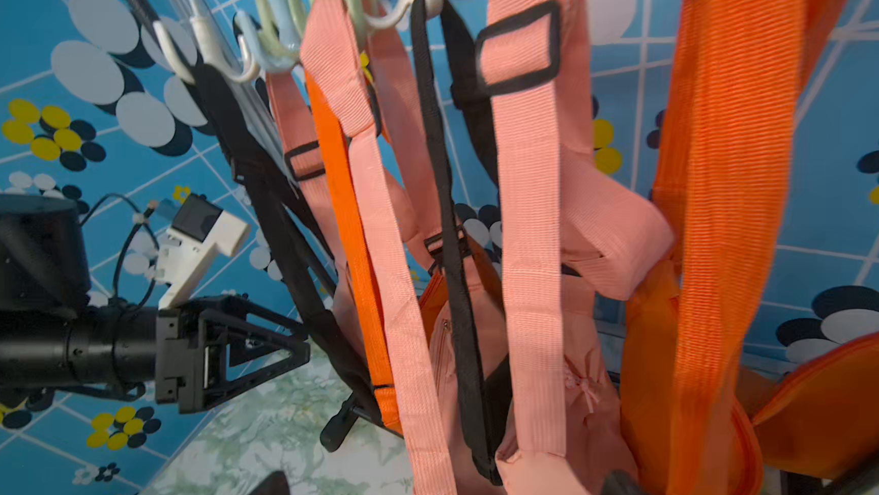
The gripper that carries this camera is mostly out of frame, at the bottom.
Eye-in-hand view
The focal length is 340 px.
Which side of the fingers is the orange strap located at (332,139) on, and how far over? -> Roughly 81mm left.
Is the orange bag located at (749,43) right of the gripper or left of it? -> Right, I think.
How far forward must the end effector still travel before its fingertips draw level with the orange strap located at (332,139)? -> It's 213mm.
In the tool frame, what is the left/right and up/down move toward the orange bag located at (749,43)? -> Move 103mm right and 107mm up.
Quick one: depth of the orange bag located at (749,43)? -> Somewhere near 113mm.
